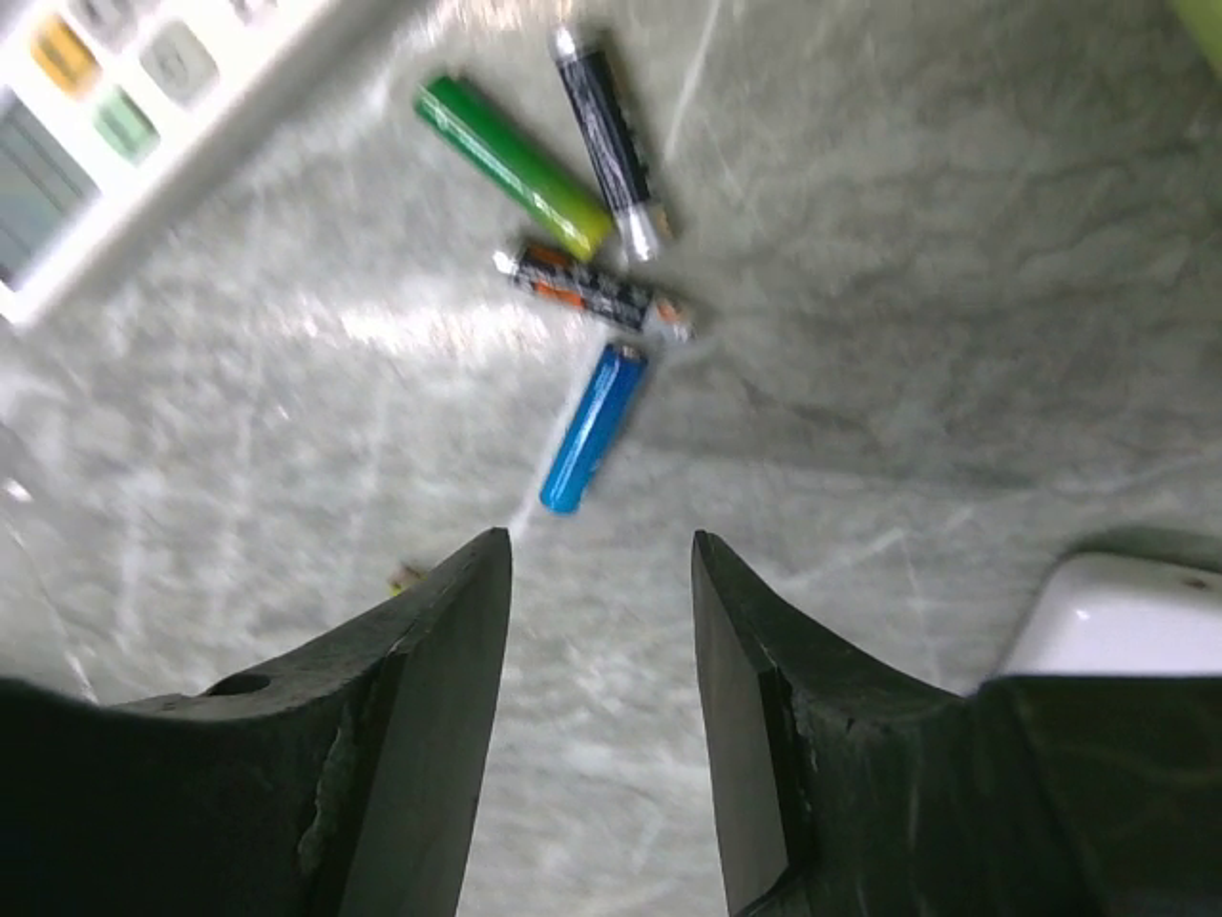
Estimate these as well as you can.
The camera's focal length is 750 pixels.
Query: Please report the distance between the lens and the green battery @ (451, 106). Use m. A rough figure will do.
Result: 0.14
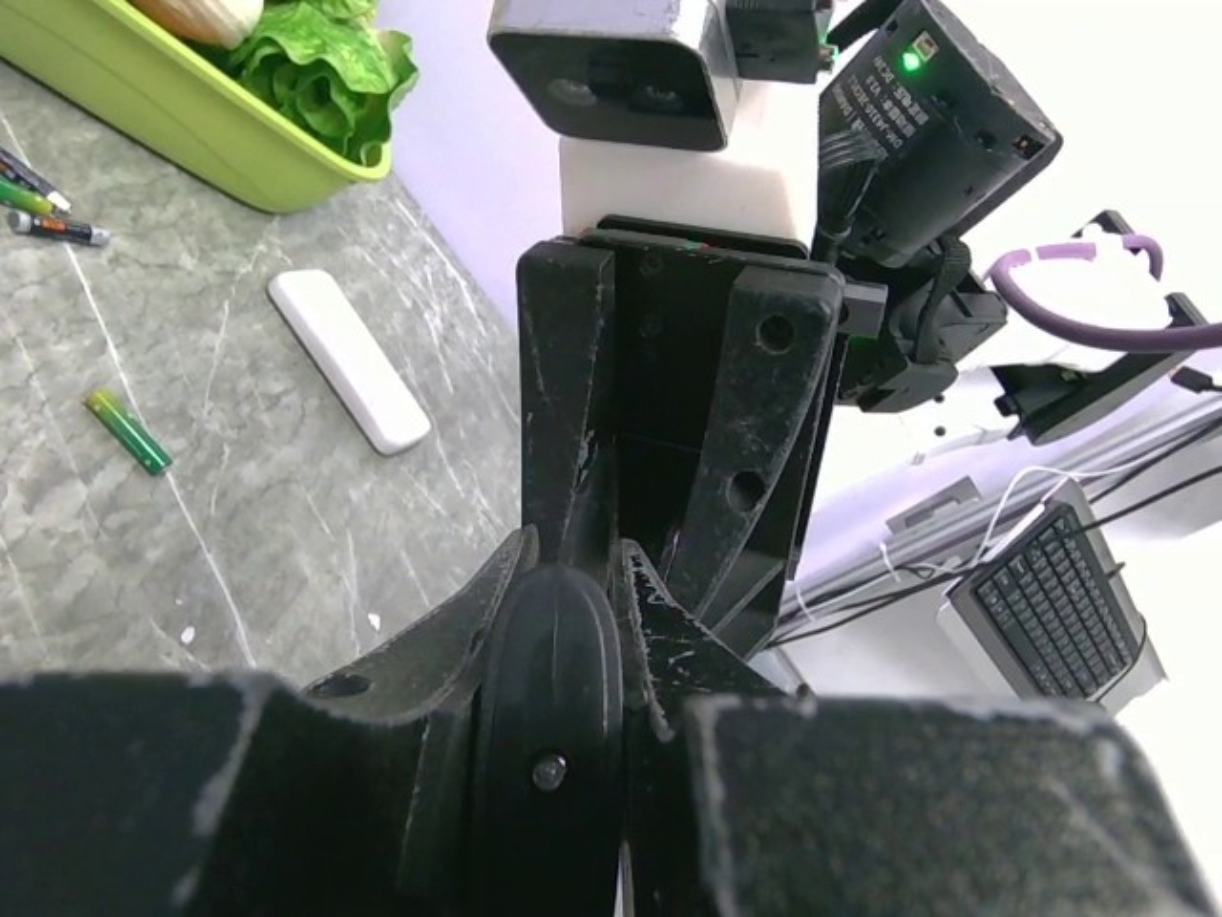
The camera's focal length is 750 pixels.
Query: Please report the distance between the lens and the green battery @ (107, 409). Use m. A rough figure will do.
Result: 0.33
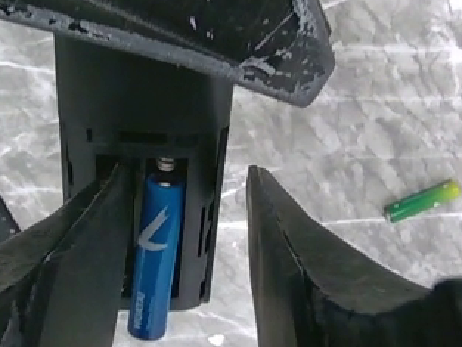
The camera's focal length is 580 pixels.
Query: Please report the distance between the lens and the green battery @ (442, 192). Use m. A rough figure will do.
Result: 0.34
